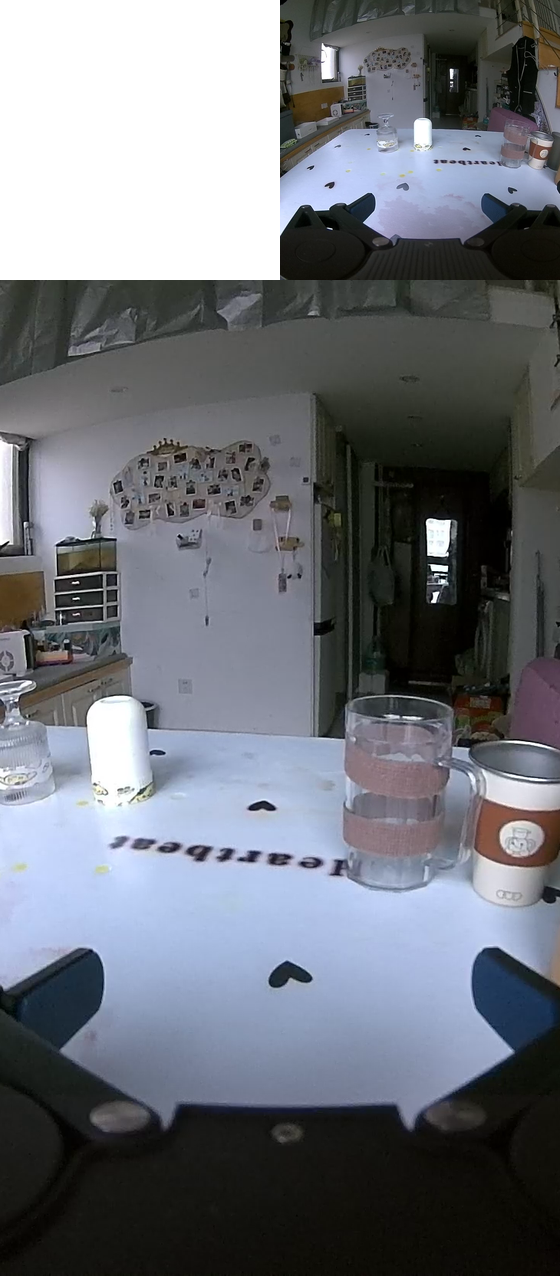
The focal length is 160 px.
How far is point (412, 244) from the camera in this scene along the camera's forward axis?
0.175ft

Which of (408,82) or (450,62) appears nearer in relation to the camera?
(408,82)

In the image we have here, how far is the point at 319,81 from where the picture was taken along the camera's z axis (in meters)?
2.138

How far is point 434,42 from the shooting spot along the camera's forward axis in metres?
2.972

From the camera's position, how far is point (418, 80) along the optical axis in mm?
2694

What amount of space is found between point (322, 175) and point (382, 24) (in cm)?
232.8

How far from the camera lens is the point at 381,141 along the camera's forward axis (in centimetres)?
49.5

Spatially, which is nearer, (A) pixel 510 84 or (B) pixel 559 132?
(B) pixel 559 132

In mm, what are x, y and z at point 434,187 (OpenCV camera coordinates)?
(30, 101, 332)

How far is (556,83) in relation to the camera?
619 mm

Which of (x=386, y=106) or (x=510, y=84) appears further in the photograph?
(x=386, y=106)

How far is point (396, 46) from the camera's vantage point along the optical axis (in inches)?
99.82

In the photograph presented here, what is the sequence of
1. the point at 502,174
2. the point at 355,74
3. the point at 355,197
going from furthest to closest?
the point at 355,74 → the point at 502,174 → the point at 355,197

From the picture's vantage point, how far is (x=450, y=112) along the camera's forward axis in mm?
4509

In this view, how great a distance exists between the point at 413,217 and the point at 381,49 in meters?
3.033

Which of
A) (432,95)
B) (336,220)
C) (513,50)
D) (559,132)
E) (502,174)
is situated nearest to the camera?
(336,220)

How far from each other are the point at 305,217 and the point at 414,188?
0.274 m

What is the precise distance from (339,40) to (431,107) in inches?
105.12

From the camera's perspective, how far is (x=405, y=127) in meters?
3.001

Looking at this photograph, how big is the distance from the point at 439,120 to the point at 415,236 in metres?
3.728

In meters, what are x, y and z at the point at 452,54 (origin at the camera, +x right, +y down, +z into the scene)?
(0.868, -2.398, 3.922)

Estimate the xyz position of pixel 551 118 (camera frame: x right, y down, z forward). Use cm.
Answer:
(77.2, -15.2, 71.7)

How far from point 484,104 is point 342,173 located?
105.28 inches
